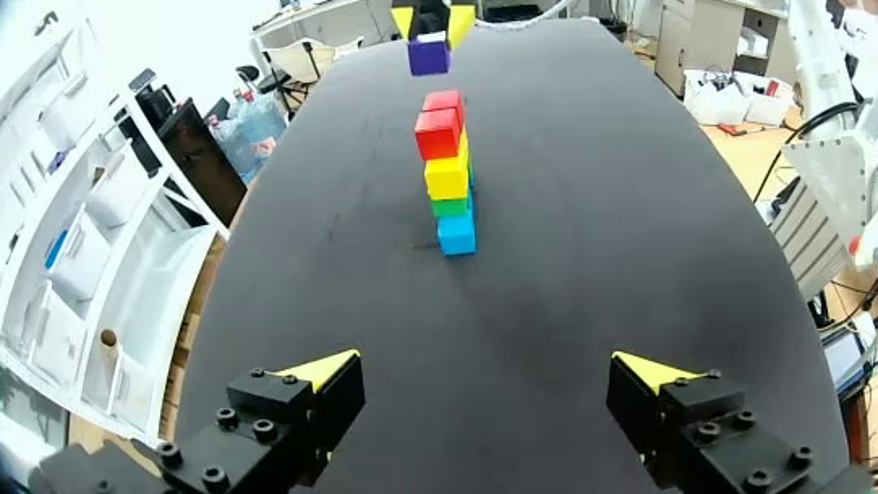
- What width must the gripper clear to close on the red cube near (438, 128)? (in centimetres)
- 3.4 centimetres
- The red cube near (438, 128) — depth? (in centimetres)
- 25.1 centimetres
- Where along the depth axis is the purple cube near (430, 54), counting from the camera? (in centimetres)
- 24.8 centimetres
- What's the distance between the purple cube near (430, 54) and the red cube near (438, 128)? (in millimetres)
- 66 millimetres
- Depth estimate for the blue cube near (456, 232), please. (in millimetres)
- 301 millimetres
